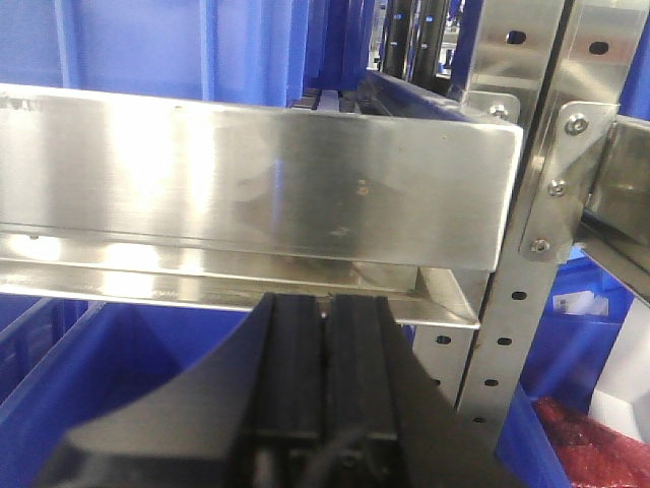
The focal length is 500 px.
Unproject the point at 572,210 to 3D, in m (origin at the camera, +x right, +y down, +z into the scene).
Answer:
(0.190, -0.008, 0.372)

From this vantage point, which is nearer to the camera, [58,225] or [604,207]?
[58,225]

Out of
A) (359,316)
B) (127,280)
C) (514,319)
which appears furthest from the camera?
(514,319)

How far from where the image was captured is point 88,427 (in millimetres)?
65

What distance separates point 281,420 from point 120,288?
7.61 inches

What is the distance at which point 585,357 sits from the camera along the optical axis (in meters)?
0.856

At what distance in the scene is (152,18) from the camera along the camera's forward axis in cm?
21.4

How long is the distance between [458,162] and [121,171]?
0.492 feet

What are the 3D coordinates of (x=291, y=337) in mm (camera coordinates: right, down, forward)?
(-5, 24, 105)

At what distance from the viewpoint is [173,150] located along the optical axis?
0.724 feet

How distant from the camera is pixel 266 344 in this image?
0.098 m

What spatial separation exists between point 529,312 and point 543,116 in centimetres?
16.4

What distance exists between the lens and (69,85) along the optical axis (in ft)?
0.714

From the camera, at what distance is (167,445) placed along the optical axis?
63mm

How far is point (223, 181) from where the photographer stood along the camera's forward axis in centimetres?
22.4

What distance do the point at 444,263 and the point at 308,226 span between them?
2.61 inches

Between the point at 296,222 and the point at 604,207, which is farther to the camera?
the point at 604,207
